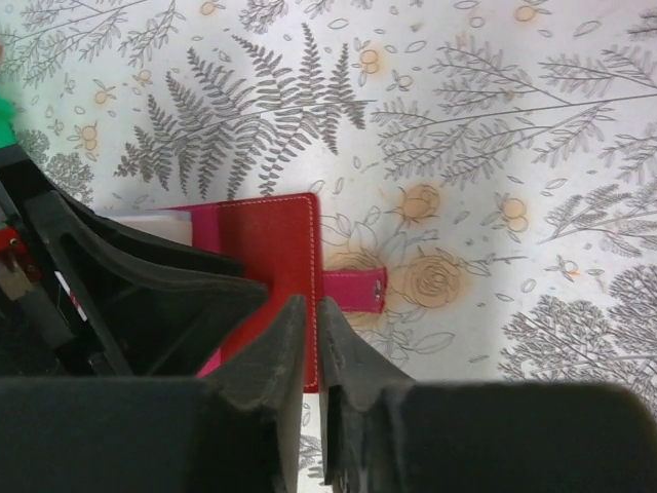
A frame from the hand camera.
- i need the depth for the spot at pixel [595, 167]
Use cm.
- 21.0 cm
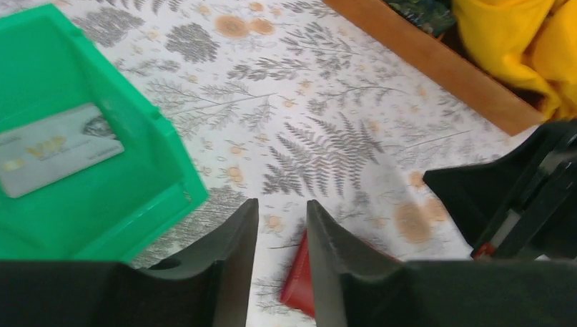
- i need the depth for the spot at pixel [4, 87]
Use cm.
- 23.6 cm
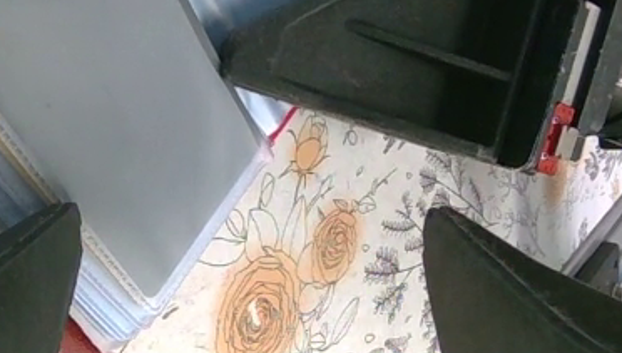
- i need the depth for the spot at pixel [64, 44]
Use cm.
- 14.4 cm
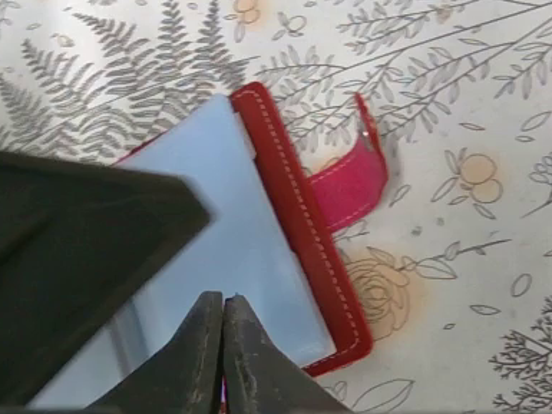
- i need the depth for the spot at pixel [162, 388]
Use cm.
- 8.6 cm
